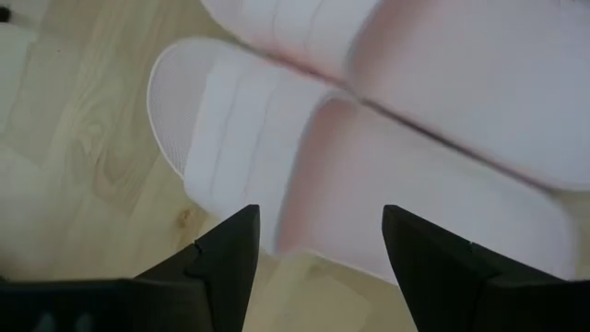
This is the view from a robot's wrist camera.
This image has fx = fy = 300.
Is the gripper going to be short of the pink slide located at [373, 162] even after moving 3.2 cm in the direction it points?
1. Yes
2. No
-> 1. Yes
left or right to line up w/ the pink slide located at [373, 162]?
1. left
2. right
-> 2. right
